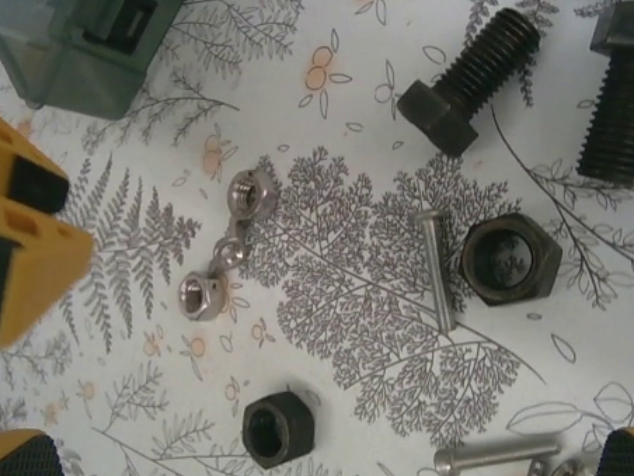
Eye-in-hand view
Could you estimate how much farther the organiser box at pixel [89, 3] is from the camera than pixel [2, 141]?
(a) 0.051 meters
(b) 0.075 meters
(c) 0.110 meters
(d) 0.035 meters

d

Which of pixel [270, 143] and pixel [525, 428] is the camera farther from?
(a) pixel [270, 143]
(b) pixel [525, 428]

a

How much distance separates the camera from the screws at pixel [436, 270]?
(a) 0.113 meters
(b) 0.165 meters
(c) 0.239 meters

b

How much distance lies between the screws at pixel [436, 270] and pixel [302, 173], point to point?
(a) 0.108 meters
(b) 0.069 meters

b

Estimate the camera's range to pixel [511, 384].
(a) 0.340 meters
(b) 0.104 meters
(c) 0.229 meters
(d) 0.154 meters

d

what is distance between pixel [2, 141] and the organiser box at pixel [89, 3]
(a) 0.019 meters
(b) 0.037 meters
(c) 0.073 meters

c

